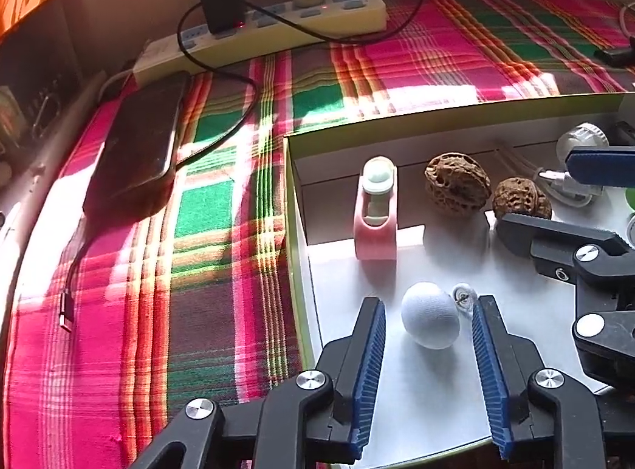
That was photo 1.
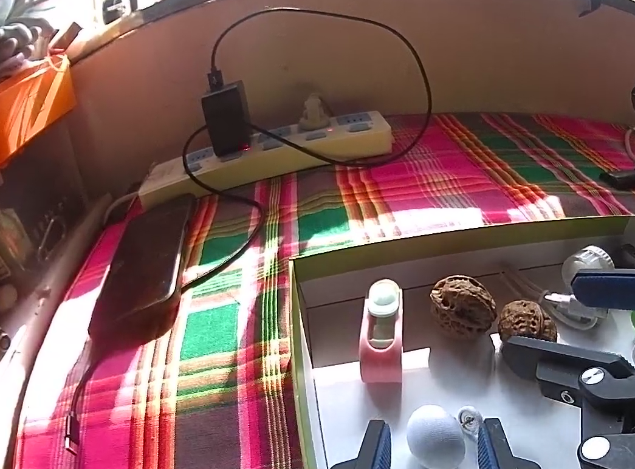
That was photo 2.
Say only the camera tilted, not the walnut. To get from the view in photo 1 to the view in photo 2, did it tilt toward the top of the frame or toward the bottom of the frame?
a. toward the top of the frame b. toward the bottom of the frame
a. toward the top of the frame
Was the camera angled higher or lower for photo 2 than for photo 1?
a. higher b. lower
a. higher
